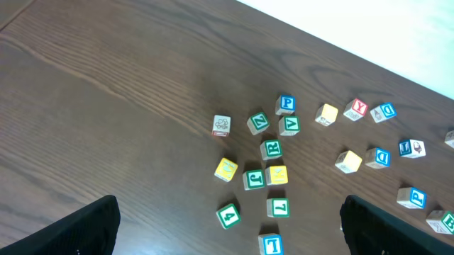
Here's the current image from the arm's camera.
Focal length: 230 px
The blue-edged cube near 270,240: nearer than 70 centimeters to the end effector's fingertips? Write 1 for yes and 0 for no.
Answer: 1
Give the lateral move that would center the gripper on the blue-framed cube near 286,103. I need it in cm. Count left as positive.
Answer: -11.3
How much farther forward along the tool axis is the blue-framed cube near 286,103 than the fingertips? I need it in cm.
Answer: 35.8
